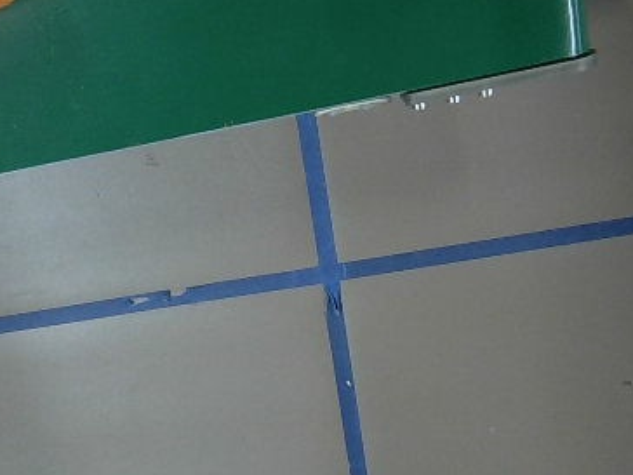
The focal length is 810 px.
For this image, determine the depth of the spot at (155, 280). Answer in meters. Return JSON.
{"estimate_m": 0.439}

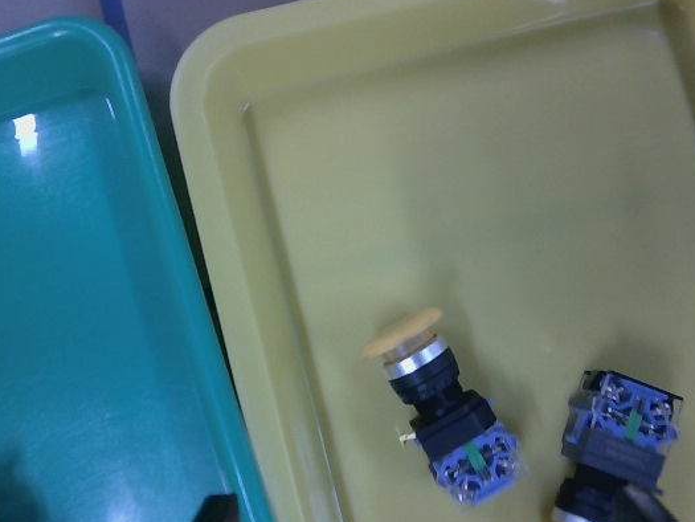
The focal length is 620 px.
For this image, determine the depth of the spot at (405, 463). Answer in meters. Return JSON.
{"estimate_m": 0.266}

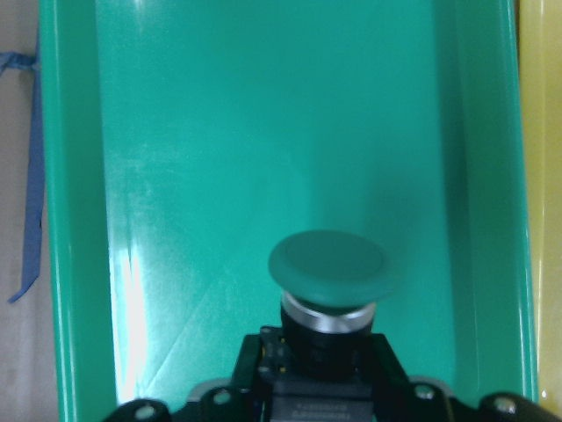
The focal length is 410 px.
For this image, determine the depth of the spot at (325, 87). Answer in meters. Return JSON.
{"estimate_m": 0.239}

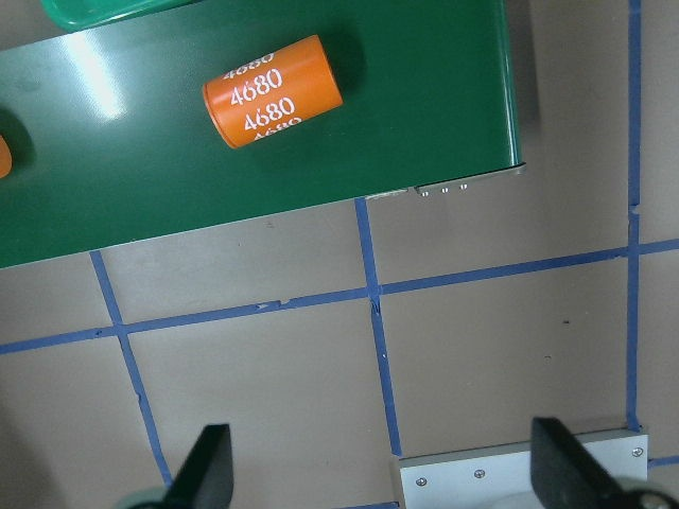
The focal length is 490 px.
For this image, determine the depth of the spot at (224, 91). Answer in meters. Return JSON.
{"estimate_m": 0.315}

